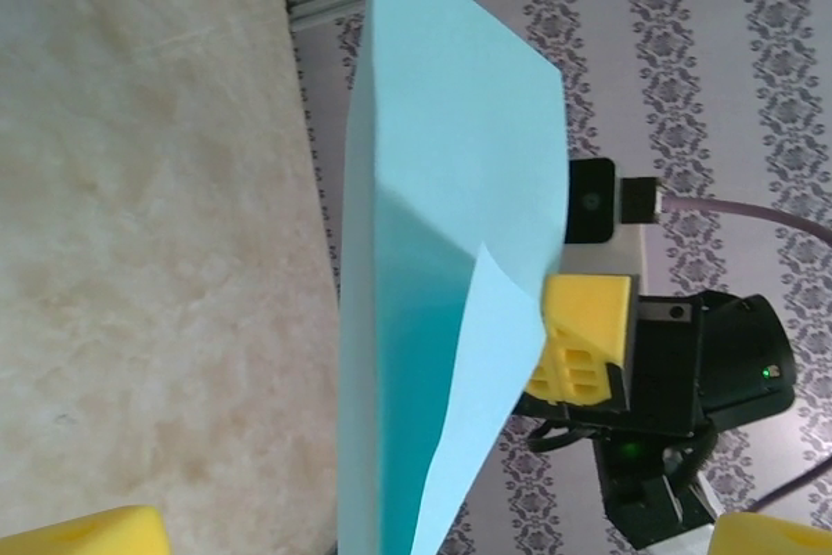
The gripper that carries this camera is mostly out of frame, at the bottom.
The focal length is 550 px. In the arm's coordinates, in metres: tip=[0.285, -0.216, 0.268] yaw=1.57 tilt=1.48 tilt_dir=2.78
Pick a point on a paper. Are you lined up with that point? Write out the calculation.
Paper: pixel (432, 393)
Spot straight below the gripper: (409, 538)
Error right in the image ~ -0.012 m (measured parallel to the ground, though from here the point appears right of the landing spot)
Error up in the image ~ 0.022 m
Image right, in the arm's axes = (cos(yaw), sin(yaw)) = (cos(1.57), sin(1.57)) = (0.001, 1.000)
Image up, in the arm's axes = (-sin(yaw), cos(yaw)) = (-1.000, 0.001)
Move = error right * image right + error up * image up = -0.012 * (0.001, 1.000) + 0.022 * (-1.000, 0.001) = (-0.022, -0.012) m
Target = tip + move = (0.285, -0.216) + (-0.022, -0.012) = (0.263, -0.228) m
Distance to move = sqrt((-0.022)**2 + (-0.012)**2) = 0.025 m
Lined up (within 0.02 m)? 0.025 >= 0.02, so no
